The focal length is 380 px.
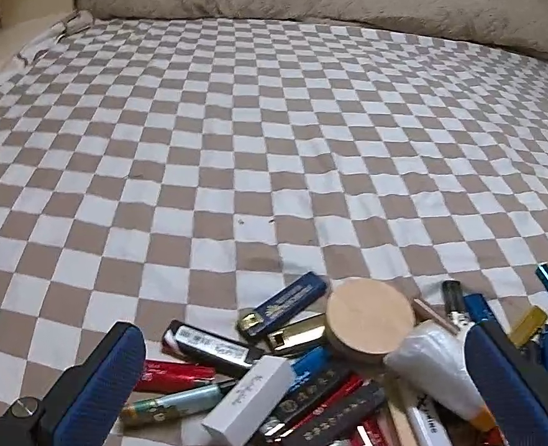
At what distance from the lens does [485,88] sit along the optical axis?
675 mm

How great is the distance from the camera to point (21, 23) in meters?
0.76

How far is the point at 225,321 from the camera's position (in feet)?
0.93

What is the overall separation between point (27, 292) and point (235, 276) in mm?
179

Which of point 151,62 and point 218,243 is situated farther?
point 151,62

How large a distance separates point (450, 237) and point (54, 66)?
0.70 metres

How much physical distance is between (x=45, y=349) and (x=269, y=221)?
233mm

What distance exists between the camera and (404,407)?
0.733 ft

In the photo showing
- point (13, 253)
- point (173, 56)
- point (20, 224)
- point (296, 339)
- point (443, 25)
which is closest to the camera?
point (296, 339)

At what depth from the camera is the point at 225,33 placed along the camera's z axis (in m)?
0.79

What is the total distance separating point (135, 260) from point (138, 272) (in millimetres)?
13

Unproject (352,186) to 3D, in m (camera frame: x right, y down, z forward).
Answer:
(0.087, -0.040, 0.415)

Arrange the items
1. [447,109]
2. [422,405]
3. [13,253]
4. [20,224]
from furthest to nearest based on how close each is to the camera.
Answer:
[447,109], [20,224], [13,253], [422,405]

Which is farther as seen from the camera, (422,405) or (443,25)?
(443,25)

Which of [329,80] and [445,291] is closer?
[445,291]

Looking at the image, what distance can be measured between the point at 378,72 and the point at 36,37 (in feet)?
2.33

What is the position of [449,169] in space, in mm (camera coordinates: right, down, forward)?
(223, -68, 448)

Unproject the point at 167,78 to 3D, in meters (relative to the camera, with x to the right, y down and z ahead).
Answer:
(-0.179, -0.237, 0.583)

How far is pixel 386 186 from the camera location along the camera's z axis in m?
0.42

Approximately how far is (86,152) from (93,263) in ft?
0.60

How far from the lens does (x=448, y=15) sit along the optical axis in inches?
33.30

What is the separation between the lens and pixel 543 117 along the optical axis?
61.0 cm

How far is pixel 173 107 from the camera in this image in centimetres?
51.6
